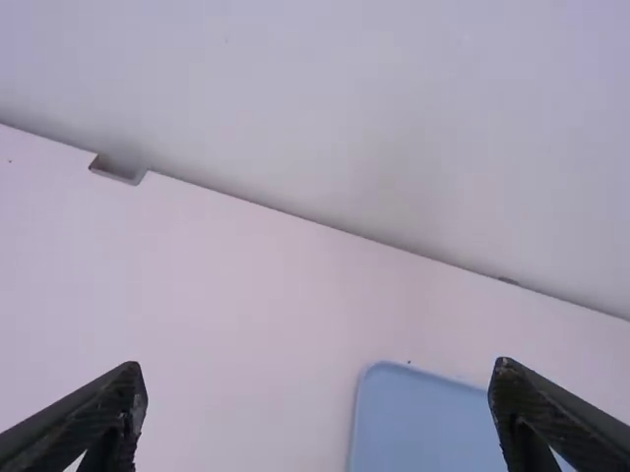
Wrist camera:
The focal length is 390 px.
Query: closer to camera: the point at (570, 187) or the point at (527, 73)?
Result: The point at (527, 73).
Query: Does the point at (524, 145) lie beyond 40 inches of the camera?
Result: No.
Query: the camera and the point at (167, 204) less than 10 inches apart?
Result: No.
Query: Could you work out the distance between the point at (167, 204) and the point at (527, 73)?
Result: 16.5 inches.
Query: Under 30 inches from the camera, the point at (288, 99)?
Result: Yes.
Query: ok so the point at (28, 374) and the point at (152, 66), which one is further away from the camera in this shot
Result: The point at (152, 66).
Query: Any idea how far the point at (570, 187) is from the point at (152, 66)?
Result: 19.4 inches.
